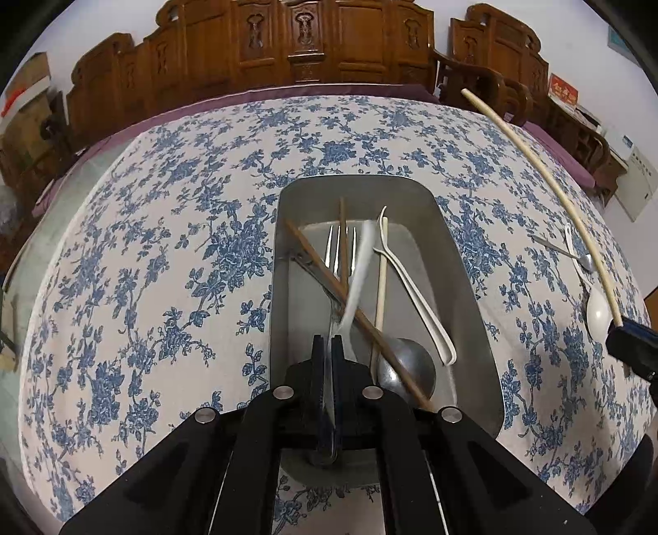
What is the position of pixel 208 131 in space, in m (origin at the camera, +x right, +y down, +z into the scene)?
(-0.224, -0.276, 0.374)

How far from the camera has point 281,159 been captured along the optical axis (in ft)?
0.991

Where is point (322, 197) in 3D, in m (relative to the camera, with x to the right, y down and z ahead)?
(-0.005, -0.070, 0.208)

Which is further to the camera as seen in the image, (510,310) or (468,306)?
(510,310)

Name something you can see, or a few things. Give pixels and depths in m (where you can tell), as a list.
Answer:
- white plastic spoon (357, 280)
- metal tray (455, 291): 0.163 m

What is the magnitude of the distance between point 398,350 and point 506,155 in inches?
17.71

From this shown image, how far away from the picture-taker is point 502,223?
0.246 meters

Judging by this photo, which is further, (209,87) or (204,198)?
(209,87)

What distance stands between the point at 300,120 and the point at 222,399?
0.425 m

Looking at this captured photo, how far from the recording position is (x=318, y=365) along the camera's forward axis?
0.096 m

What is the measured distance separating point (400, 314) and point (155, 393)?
0.203m

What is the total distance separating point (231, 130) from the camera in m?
0.368

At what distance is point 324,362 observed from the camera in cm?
10.2

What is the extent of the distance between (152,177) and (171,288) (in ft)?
0.784

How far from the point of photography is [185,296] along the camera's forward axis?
194 millimetres

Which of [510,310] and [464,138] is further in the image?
[464,138]

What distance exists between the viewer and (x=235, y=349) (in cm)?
17.3

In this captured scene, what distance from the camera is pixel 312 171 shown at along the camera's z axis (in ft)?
0.935
